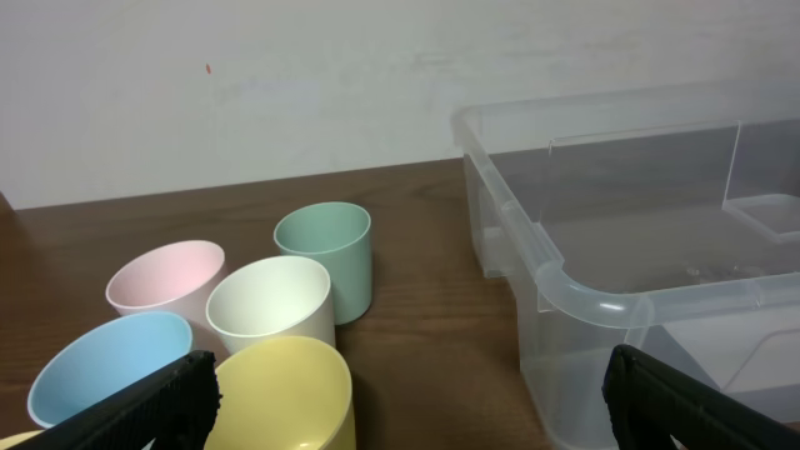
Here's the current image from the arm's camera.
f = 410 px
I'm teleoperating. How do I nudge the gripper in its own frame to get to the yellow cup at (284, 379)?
Left: 66 millimetres / down: 105 millimetres / forward: 95 millimetres
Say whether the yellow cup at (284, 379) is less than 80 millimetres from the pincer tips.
No
